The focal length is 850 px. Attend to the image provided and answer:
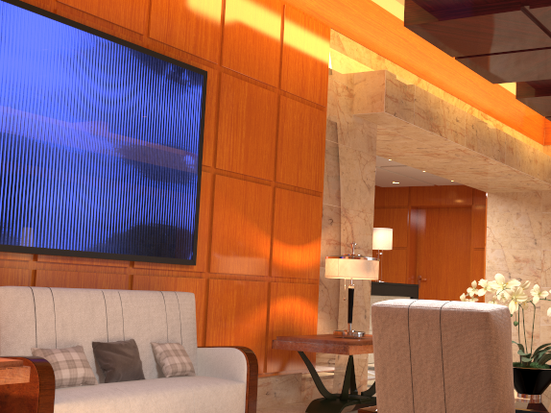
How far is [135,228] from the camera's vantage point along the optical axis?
5815 mm

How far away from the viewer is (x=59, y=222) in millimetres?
5296

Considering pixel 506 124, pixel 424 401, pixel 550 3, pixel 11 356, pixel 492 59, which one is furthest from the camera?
pixel 506 124

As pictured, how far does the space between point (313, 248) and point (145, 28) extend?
2644mm

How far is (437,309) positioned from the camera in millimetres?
2713

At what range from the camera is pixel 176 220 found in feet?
20.2

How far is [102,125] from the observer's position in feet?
18.3

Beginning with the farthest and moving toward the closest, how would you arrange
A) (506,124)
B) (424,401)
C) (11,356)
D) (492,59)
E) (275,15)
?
1. (506,124)
2. (492,59)
3. (275,15)
4. (11,356)
5. (424,401)

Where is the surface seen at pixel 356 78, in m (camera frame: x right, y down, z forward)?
(0.81, -1.28, 8.43)

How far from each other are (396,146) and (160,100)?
4.59 metres

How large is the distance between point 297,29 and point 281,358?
2.88 m

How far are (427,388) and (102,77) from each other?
3.56 meters

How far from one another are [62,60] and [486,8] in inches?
136

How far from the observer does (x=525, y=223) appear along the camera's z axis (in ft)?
44.3

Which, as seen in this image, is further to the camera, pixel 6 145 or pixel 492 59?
pixel 492 59

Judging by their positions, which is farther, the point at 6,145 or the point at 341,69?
the point at 341,69

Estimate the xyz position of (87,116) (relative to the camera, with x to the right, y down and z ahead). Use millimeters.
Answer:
(-1174, -565, 5488)

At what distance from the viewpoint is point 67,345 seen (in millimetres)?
4990

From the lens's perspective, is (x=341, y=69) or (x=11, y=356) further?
(x=341, y=69)

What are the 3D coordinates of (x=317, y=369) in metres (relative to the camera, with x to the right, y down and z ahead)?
(0.39, 1.49, 7.81)

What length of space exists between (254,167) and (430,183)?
8344 mm

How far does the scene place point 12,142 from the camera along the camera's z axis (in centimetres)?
503

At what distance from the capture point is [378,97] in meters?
8.26
